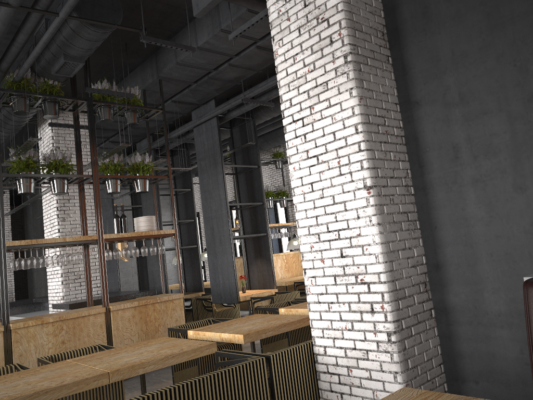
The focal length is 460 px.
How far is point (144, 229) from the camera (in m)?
7.23
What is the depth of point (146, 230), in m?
7.23
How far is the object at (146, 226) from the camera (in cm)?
725.8
